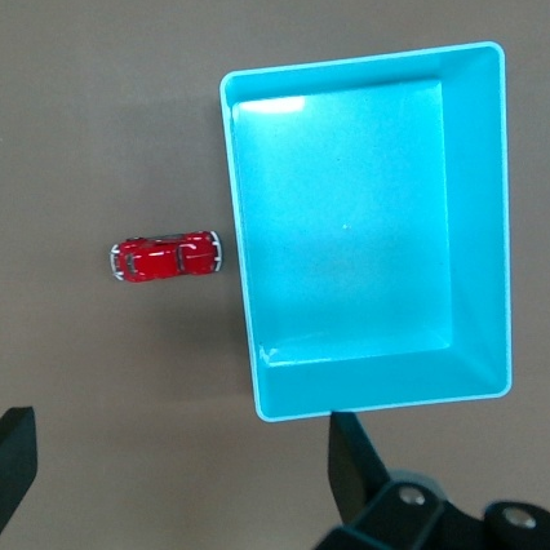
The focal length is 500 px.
**Relative to my fingertips, how far to the side is the toy seen at (167, 254)? Tell me briefly.**
For the toy seen at (167, 254): 0.039 meters left.

**How far away does the box seen at (345, 227) sit from the point where this was shot? Tell me briefly.**
0.537 meters, roughly.

**By how much, and which way, is the box seen at (345, 227) off to the side of the gripper? Tell me briefly.**
0.149 meters right, roughly.

**In the wrist image, what vertical offset does the toy seen at (167, 254) have from the end effector's pointing axis? Tell me briefly.**
Estimate: 0.007 meters up.

**In image space from the wrist cam, does the gripper go up or down toward the box seen at (345, 227)? Answer in a sentence.**
Move the hand up.

**How far does the arm still need to advance before the fingertips are even with the toy seen at (167, 254)? Tell me briefly.**
About 0.344 meters along the axis.

